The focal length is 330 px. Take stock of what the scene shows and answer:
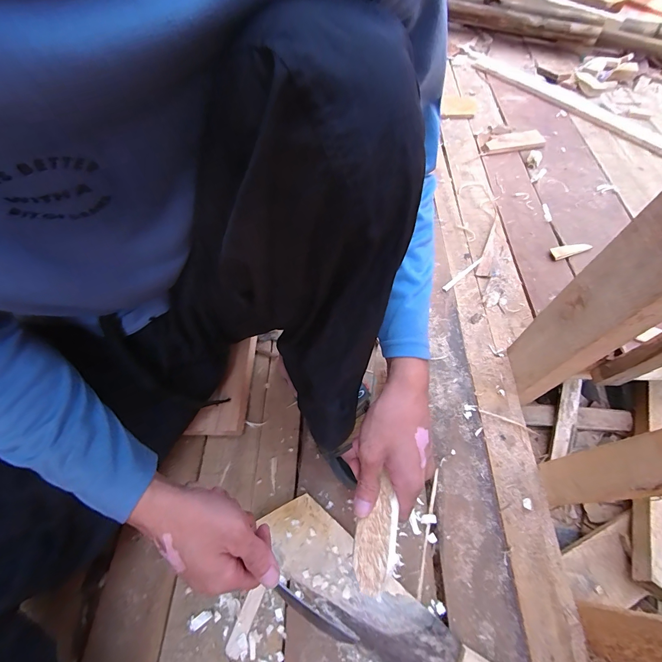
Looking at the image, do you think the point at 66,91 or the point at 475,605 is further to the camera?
the point at 475,605

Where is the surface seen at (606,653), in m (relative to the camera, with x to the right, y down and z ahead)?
(0.312, 0.365, 0.378)

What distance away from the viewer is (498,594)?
42.9 centimetres

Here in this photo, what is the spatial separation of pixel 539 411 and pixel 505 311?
38.4cm

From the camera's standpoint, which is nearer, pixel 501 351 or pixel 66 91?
pixel 66 91

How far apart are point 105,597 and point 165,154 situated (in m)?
0.553

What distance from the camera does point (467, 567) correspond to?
1.459 feet

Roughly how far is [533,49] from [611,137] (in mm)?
612

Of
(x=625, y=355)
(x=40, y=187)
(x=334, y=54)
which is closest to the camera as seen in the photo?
(x=334, y=54)

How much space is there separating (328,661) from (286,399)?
336 millimetres

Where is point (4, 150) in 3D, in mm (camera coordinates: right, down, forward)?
(-157, -87, 161)

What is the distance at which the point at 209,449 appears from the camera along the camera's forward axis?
0.529 m

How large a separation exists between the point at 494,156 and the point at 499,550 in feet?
3.113

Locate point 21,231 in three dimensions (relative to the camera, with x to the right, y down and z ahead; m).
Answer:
(-0.200, -0.064, 0.216)

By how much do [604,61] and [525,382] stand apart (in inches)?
54.66

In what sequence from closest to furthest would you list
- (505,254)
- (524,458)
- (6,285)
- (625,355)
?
(6,285) → (524,458) → (625,355) → (505,254)

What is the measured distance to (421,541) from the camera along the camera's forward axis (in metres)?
0.465

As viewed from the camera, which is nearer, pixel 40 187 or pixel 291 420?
pixel 40 187

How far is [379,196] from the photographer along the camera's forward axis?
0.598ft

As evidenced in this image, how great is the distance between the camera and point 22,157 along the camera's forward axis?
6.67 inches

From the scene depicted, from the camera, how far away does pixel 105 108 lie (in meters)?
0.167

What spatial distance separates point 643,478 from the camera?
338mm

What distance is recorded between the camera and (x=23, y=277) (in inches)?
9.01
